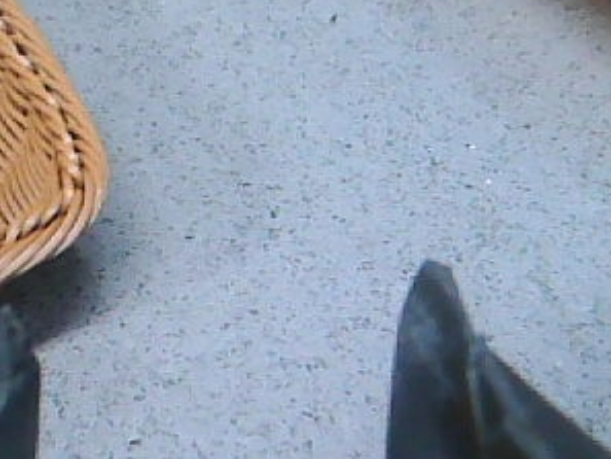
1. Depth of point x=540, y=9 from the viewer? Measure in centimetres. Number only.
45.7
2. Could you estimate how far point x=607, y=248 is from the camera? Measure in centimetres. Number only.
37.5
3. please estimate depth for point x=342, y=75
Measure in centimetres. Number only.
42.6
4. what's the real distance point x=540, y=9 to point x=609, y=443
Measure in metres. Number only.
0.210
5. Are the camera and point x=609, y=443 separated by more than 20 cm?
yes
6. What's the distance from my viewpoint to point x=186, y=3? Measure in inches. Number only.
17.8
